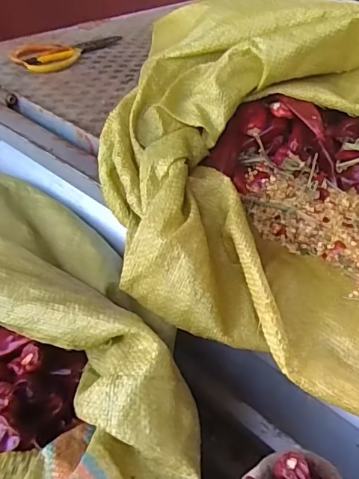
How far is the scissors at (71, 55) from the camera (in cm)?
86.1
